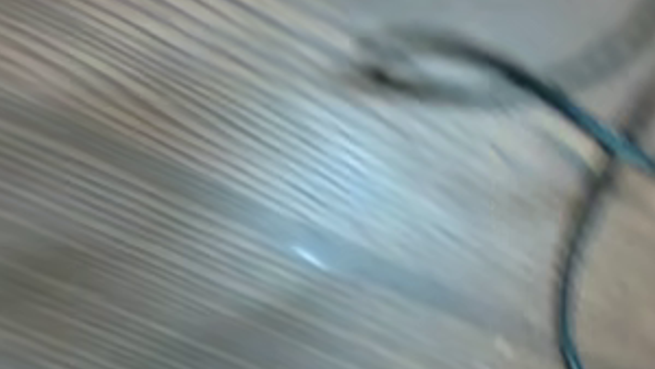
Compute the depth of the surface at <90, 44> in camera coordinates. 9.2 in
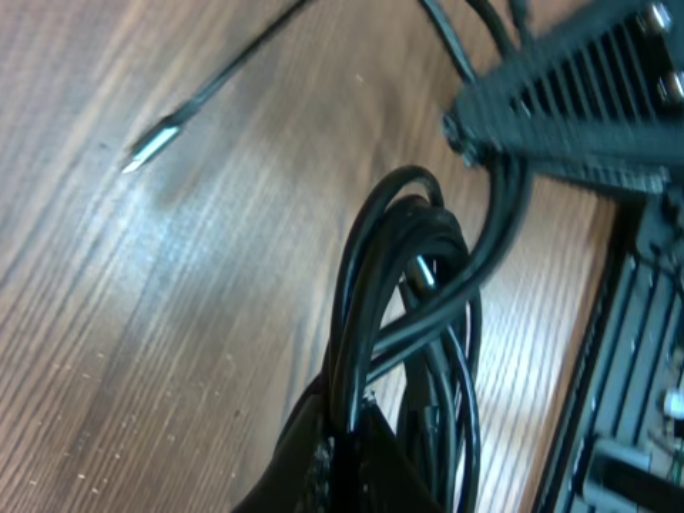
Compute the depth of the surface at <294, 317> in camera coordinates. 11.2 in
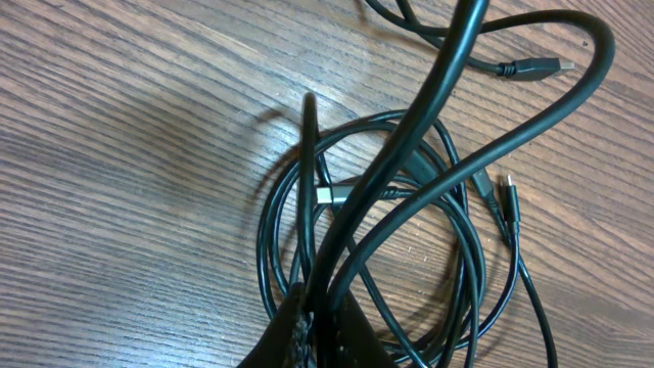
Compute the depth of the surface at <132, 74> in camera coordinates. 5.6 in
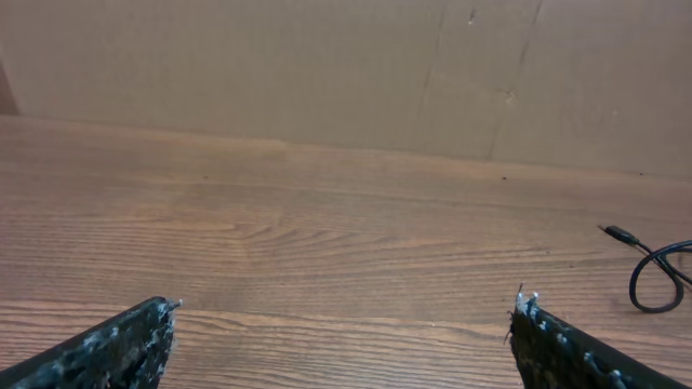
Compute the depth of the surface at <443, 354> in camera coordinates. 11.1 in
